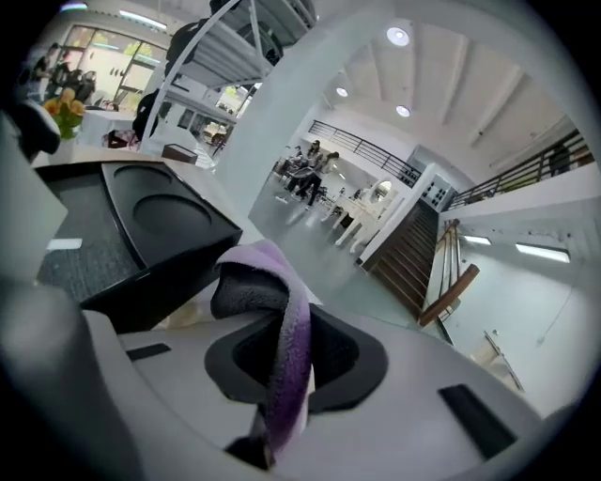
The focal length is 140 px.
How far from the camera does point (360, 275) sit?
1960 mm

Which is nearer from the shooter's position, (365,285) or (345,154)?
(365,285)

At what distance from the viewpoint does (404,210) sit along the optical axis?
1.834 metres

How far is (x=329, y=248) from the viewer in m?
2.189

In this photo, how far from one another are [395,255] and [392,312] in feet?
3.994

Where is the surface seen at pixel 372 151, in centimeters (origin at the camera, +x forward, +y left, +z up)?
(479.6, -284.1, 334.8)

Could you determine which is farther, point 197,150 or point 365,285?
point 365,285

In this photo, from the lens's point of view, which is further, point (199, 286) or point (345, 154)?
point (345, 154)

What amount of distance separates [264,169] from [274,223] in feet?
3.740

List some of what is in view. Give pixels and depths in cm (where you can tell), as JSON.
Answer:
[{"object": "cloth", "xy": [296, 331], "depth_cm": 8.3}, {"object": "box", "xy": [142, 234]}]

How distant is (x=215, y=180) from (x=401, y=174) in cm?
618.5

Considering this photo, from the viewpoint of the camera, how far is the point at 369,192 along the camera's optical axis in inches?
107.02

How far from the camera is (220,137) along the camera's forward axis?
337.6cm

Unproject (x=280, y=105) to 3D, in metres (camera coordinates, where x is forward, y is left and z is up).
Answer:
(0.575, 0.103, 0.672)

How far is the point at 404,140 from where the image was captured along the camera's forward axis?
159.09 inches

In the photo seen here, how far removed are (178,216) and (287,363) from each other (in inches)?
6.32

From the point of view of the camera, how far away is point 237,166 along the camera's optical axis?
0.704 metres

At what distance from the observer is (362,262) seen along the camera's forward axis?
2198mm
